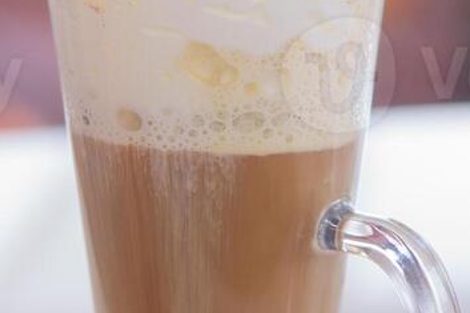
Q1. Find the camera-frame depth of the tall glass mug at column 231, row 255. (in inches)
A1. Approximately 17.9 in

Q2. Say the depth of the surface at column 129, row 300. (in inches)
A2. Approximately 18.4 in

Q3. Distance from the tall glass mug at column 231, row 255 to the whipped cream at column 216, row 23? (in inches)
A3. Approximately 2.1 in

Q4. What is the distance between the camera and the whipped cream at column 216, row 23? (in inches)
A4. Approximately 17.3 in

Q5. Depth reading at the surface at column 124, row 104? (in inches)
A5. Approximately 17.9 in

